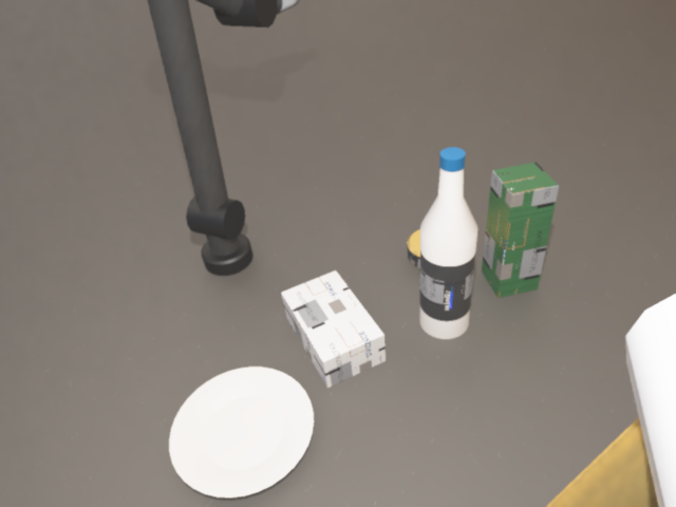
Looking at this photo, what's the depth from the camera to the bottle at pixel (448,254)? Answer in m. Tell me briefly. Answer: Roughly 0.71 metres from the viewpoint.
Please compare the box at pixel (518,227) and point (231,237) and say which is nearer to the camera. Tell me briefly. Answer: The box at pixel (518,227) is closer to the camera.
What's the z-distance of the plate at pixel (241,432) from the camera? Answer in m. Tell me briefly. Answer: The plate at pixel (241,432) sits about 0.73 metres away.
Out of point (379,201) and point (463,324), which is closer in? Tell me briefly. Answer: Point (463,324) is closer to the camera.
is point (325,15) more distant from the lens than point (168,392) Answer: yes
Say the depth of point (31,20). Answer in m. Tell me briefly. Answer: Estimated at 2.38 metres.
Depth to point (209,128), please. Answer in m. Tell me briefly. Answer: Approximately 0.84 metres.
